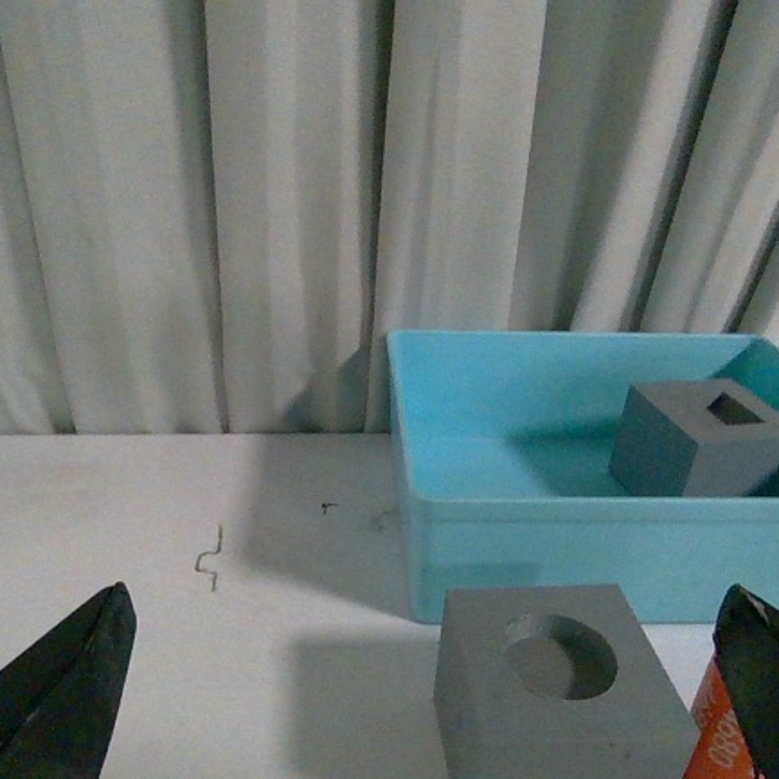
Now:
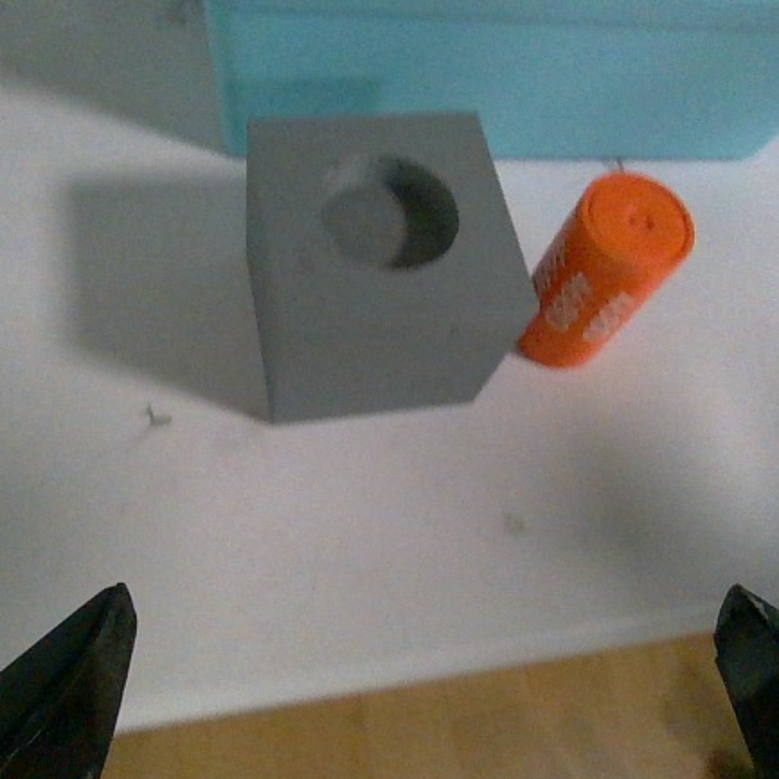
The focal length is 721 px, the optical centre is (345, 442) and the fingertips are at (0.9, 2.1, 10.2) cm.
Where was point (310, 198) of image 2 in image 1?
[496, 644]
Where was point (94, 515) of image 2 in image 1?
out of view
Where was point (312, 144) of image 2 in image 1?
[494, 606]
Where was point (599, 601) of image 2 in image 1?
out of view
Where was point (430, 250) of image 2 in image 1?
[596, 686]
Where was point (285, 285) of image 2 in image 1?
[481, 709]
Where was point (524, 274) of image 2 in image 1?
[682, 707]
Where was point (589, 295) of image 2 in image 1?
[744, 731]
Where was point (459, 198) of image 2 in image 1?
[615, 646]
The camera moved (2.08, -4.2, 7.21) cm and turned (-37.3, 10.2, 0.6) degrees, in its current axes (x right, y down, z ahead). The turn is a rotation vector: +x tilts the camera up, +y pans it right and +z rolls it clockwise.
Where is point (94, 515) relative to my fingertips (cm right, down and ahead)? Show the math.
In image 1: out of view, so can't triangulate
Depth ≈ 27.5 cm
Right of the camera = (x - centre x) * depth / focal length = (94 - 345) * 27.5 / 721 = -9.6 cm
Down from the camera = (y - centre y) * depth / focal length = (515 - 442) * 27.5 / 721 = 2.8 cm
From the fingertips = (right, down, depth) - fingertips = (-9.6, 2.8, 27.5) - (0.9, 2.1, 10.2) = (-10.5, 0.7, 17.3) cm
Between the fingers? no
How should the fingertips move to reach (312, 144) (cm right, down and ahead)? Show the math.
In image 1: (494, 606)
Lens distortion: small
Without the rotation = (494, 606) rotated by (37.3, -10.2, -0.6) degrees = (364, 113)
Shift in x = 364 - 312 = 52 px
Pixels from centre = 364 - 345 = 19 px
Depth = (focal length * move right - pixels from centre * move ahead) / shift = (721 * 2.08 - 19 * 7.21) / 52 = (1499.68 - 136.99) / 52 = 1362.69 / 52 = 26.2 cm
Right of the camera = (x - centre x) * depth / focal length = (312 - 345) * 26.2 / 721 = -1.2 cm
Down from the camera = (y - centre y) * depth / focal length = (144 - 442) * 26.2 / 721 = -10.8 cm
From the fingertips = (right, down, depth) - fingertips = (-1.2, -10.8, 26.2) - (0.9, 2.1, 10.2) = (-2.1, -12.9, 16.0) cm
Between the fingers? no
